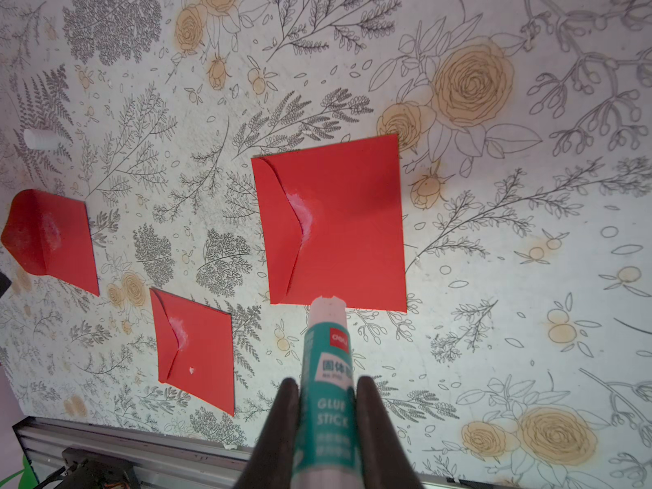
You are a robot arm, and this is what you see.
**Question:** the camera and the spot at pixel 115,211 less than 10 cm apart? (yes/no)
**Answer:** No

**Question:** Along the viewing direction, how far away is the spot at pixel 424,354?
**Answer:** I'd estimate 19.2 cm.

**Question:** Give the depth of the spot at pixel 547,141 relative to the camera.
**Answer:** 14.1 cm or so.

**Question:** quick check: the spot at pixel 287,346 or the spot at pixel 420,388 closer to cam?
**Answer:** The spot at pixel 420,388 is in front.

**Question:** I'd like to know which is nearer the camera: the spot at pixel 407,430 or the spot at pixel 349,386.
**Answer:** Closer: the spot at pixel 349,386

